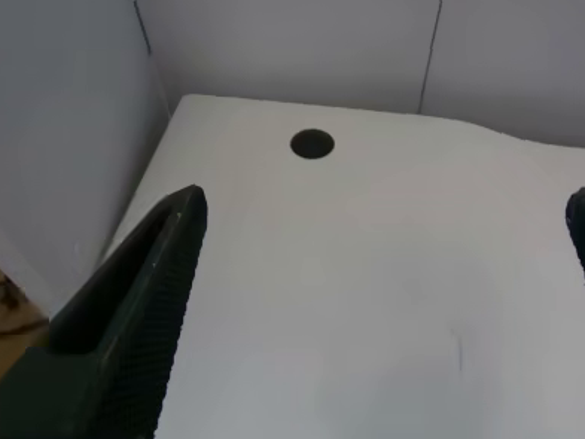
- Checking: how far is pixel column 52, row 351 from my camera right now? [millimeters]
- 86 millimeters or so.
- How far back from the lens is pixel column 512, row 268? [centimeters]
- Estimated at 51.9 centimeters.
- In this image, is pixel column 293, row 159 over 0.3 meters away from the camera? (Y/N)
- Y.
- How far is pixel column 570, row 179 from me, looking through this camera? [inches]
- The depth is 23.5 inches.
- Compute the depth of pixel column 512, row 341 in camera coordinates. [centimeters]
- Depth: 46.6 centimeters.
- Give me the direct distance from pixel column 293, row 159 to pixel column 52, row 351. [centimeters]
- I get 56.5 centimeters.
